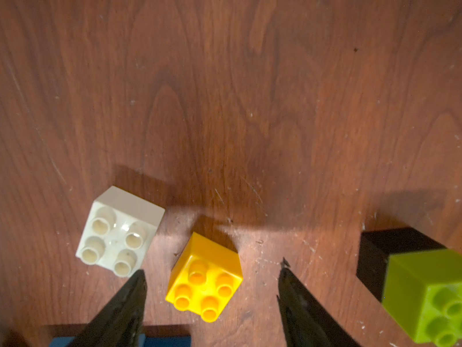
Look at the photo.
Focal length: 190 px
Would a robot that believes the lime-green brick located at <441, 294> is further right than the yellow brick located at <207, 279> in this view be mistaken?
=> No
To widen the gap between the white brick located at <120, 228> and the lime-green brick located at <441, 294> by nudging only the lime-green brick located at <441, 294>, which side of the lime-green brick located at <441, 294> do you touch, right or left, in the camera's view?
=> Left
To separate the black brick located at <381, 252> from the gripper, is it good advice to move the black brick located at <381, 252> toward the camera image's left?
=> No
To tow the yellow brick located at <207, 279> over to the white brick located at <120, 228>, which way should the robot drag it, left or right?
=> Left
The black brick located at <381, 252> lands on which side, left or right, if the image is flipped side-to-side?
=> Left
